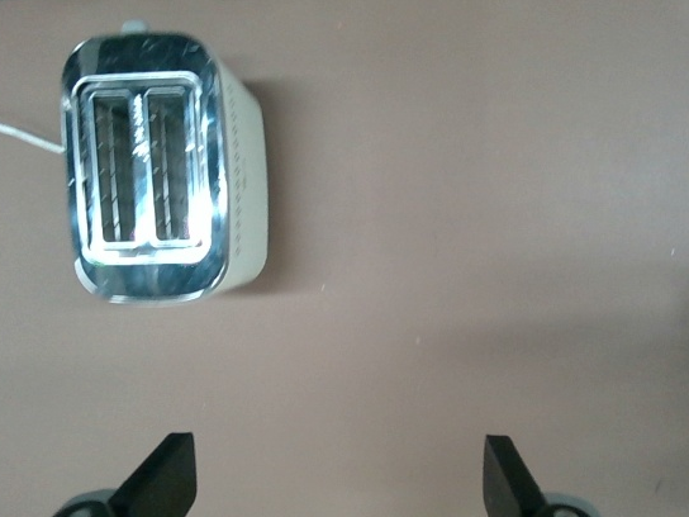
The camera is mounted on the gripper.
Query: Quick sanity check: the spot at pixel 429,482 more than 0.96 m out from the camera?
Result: nope
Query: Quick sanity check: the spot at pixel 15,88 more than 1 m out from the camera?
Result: nope
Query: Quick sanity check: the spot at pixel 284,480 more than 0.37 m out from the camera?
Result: yep
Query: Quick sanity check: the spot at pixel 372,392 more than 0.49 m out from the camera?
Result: yep
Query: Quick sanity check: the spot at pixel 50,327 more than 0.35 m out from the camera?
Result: yep
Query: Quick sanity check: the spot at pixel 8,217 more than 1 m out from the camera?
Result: nope
